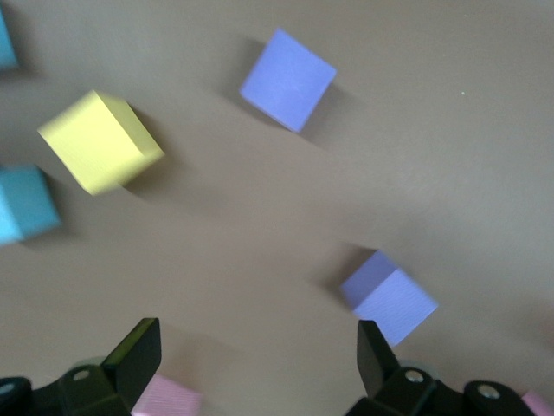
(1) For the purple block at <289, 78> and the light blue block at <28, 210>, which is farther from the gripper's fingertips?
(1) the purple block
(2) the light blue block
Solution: 2
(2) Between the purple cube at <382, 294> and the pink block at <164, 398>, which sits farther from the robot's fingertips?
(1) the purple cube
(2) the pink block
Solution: 2
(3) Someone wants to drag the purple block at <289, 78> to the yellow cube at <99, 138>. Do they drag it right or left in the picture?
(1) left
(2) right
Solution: 1
